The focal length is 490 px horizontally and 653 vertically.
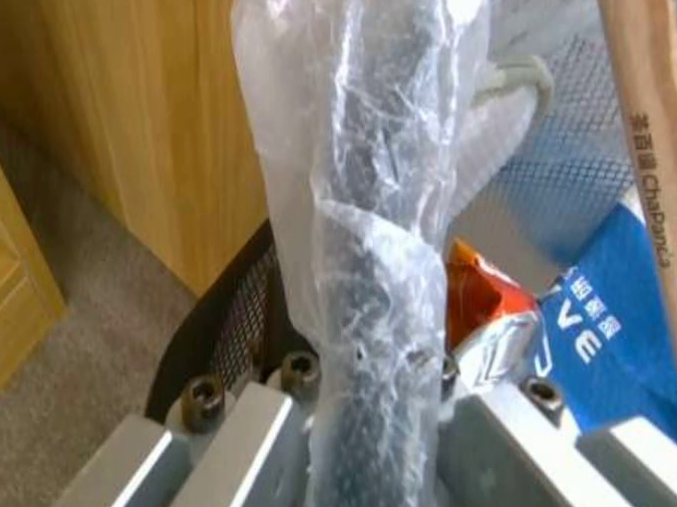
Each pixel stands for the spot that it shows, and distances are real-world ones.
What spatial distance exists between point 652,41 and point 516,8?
0.034 metres

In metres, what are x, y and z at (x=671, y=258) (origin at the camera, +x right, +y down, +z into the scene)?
(0.088, 0.001, 0.137)

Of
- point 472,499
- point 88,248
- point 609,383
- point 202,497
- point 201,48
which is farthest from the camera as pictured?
point 88,248

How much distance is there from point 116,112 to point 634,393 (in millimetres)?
358

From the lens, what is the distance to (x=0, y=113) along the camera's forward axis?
0.521m

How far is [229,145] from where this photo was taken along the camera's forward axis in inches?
12.00

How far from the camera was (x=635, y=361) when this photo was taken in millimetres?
194

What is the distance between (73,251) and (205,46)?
0.308 metres

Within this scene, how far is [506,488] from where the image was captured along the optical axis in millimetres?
82

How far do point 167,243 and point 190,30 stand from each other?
0.229m

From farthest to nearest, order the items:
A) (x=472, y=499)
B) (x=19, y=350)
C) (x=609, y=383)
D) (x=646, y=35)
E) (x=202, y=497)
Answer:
(x=19, y=350) > (x=609, y=383) > (x=646, y=35) > (x=472, y=499) > (x=202, y=497)

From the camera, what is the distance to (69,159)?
0.484 m

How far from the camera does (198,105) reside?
300 millimetres

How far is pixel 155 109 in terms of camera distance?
33.1 cm

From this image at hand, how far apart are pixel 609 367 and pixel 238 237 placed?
0.251m

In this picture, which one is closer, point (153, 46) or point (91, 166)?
point (153, 46)

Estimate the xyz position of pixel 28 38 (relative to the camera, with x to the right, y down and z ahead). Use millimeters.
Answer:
(-263, -137, 384)

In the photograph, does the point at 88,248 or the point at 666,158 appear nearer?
the point at 666,158

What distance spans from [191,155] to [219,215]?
0.043 m

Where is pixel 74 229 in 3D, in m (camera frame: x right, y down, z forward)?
(-0.281, -0.019, 0.490)

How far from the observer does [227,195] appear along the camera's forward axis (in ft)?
1.120

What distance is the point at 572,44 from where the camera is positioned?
160 mm

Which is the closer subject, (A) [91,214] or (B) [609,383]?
(B) [609,383]
